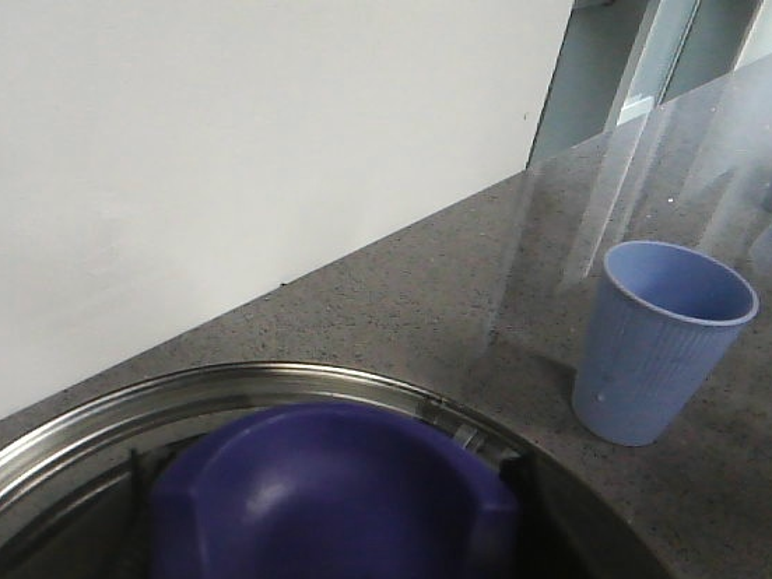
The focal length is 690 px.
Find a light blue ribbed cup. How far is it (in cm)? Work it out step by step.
Position in the image: (628, 388)
Edge pixels: (577, 416), (704, 254)
Apparent span = √((704 − 577)² + (416 − 254)²) = 206 px
Real span ≈ 12.1 cm
Distance from the camera = focal length × real span ÷ apparent span = 690 × 12.1 ÷ 206 = 40.5 cm
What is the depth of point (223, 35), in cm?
37.0
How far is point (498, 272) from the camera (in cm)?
55.9
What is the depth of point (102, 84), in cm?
33.2
